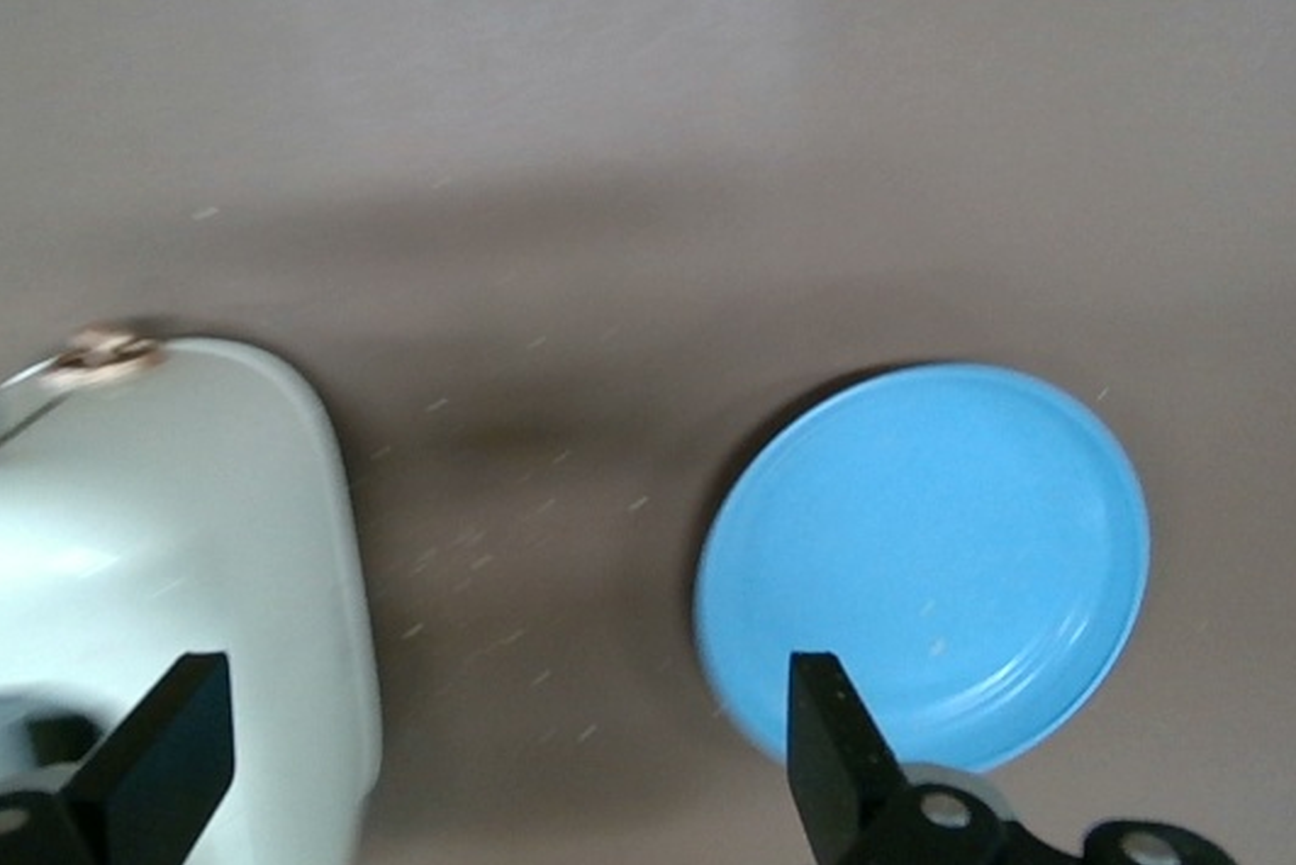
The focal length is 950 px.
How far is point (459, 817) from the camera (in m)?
0.44
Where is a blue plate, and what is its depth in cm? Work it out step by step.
Pixel: (931, 549)
Edges: (699, 554), (1149, 577)
Size in pixels = √((1149 − 699)² + (577 − 554)²) = 451 px
Real size ≈ 20.3 cm
Distance from the camera = focal length × real size ÷ size in pixels = 950 × 20.3 ÷ 451 = 42.8 cm
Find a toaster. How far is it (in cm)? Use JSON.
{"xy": [103, 549], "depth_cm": 23.7}
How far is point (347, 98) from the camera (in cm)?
36.9
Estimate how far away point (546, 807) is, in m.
0.45
